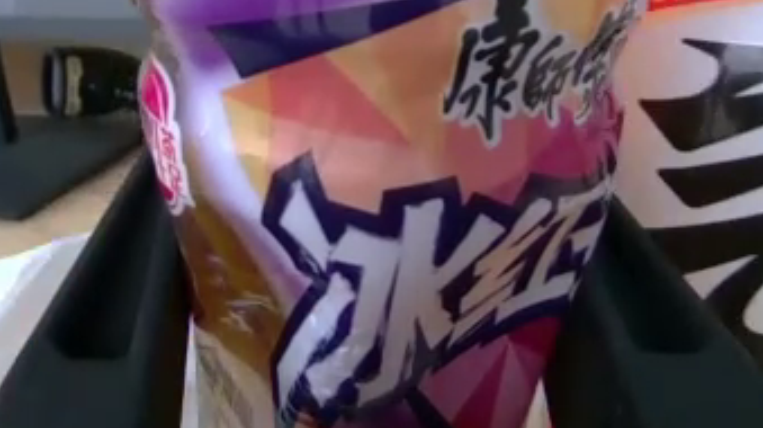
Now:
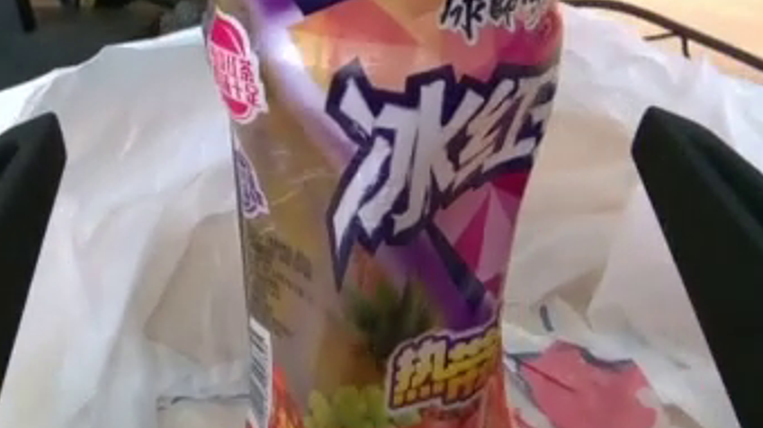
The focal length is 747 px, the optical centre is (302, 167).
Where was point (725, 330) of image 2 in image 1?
on the gripper
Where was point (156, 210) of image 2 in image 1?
hidden
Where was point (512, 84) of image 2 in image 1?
moved
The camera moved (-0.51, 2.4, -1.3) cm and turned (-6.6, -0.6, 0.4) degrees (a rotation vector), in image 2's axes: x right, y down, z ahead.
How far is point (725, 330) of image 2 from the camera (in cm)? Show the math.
In image 1: it moves with the camera, so can't triangulate
Depth by eye ≈ 9.8 cm
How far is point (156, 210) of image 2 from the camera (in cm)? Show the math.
In image 1: hidden, so can't triangulate
Depth by eye ≈ 24.7 cm
